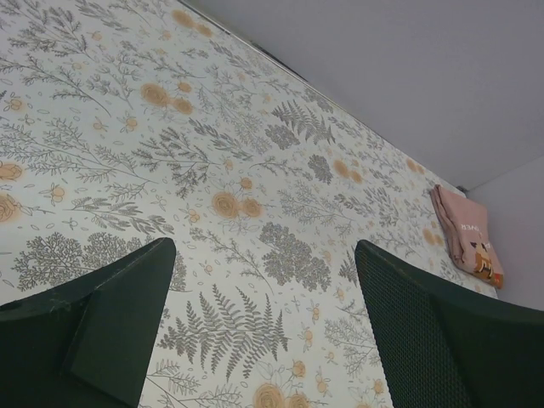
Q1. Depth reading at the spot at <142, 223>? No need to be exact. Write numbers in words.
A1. Thirty-six centimetres

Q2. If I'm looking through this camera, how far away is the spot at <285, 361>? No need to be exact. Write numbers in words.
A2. Thirty-nine centimetres

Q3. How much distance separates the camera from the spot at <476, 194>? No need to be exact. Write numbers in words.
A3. Ninety-seven centimetres

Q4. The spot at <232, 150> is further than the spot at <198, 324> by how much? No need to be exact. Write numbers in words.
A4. Fourteen centimetres

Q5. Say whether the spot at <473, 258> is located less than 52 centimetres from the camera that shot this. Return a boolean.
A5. False

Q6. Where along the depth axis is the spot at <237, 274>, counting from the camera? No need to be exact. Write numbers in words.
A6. Forty centimetres

